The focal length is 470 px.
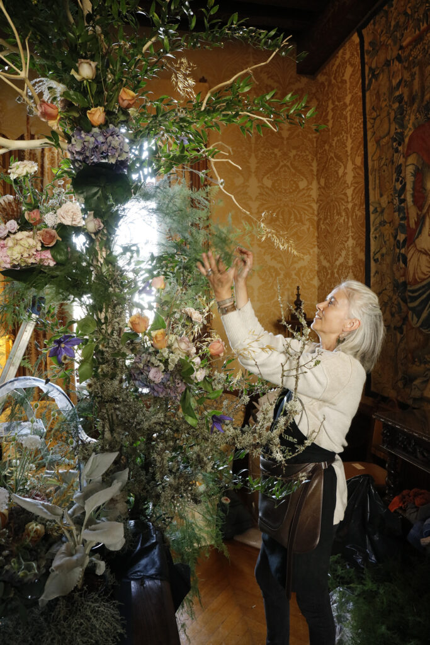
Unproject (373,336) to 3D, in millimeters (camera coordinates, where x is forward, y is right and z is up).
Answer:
(1657, 553, -50)

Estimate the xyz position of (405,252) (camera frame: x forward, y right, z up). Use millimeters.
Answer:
(2988, 1200, 439)

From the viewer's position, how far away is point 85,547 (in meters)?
0.82

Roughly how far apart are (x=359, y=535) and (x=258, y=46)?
89.1 inches

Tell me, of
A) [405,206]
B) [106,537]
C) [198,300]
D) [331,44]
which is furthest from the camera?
[331,44]

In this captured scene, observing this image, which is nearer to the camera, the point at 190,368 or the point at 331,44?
the point at 190,368

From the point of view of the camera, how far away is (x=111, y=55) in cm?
92

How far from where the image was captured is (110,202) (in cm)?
97

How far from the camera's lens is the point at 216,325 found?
13.9 ft

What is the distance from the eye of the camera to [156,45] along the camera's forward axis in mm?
2715

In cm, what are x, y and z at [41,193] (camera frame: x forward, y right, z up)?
(111, -40, 30)

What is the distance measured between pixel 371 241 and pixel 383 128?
0.76 metres

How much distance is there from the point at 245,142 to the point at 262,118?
331 centimetres

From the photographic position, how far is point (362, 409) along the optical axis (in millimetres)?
3547

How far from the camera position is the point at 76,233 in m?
0.96

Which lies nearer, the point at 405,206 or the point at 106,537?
the point at 106,537

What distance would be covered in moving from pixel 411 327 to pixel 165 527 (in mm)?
2328

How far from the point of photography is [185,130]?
3.51 feet

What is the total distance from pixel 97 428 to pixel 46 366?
2832mm

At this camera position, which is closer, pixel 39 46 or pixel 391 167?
pixel 39 46

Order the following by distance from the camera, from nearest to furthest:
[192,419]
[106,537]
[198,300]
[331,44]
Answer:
[106,537] < [192,419] < [198,300] < [331,44]

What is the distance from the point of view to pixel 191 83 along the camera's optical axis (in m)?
1.09

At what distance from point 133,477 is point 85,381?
0.23 metres
